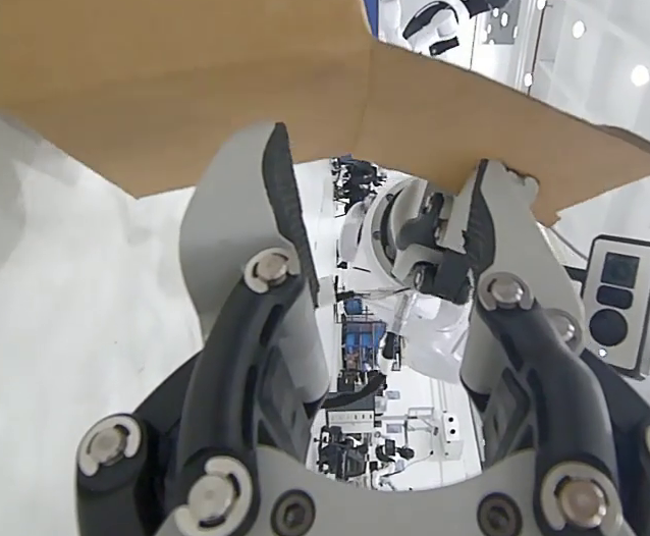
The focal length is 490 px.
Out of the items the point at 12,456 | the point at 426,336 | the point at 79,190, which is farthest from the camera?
the point at 426,336

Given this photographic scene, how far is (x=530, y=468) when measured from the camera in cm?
6.7

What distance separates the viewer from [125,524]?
0.073 meters

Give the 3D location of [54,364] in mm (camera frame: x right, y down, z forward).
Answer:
(-91, 32, 184)

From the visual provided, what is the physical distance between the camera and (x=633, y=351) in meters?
0.224

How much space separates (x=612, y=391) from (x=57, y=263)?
17.4 centimetres

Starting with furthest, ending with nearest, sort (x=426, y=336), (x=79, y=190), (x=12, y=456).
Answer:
(x=426, y=336), (x=79, y=190), (x=12, y=456)

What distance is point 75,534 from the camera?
0.202 m

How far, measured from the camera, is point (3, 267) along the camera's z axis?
15.5 cm

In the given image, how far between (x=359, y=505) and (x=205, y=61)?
99 mm

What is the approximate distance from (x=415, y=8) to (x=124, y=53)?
8.058 ft

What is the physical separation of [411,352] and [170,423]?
318 millimetres

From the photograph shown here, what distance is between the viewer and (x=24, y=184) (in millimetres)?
160

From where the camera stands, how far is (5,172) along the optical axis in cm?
15.2

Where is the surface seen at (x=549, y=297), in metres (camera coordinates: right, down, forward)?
(0.042, 0.006, 0.089)

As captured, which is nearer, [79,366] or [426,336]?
[79,366]

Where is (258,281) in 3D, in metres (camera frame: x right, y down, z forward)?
(-0.012, 0.002, 0.090)

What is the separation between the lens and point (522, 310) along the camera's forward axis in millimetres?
86

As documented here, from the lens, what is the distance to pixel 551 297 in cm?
8.9

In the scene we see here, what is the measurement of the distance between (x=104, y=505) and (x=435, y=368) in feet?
1.144

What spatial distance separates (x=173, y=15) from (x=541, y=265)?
0.344ft

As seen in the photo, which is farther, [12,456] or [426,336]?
[426,336]
